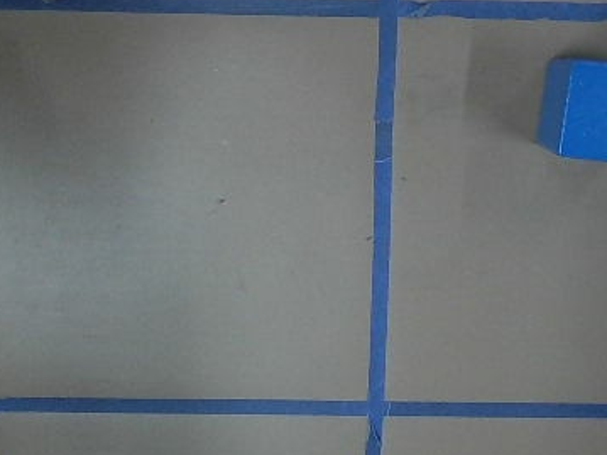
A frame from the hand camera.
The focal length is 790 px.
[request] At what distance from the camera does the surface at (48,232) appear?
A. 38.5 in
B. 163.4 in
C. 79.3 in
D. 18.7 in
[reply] D
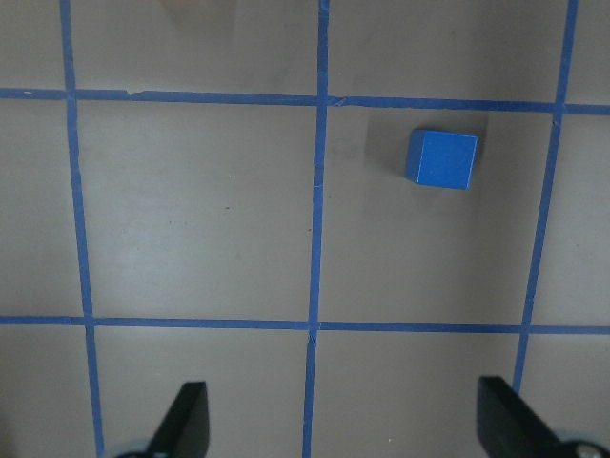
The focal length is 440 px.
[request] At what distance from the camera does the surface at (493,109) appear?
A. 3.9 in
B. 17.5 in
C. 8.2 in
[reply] B
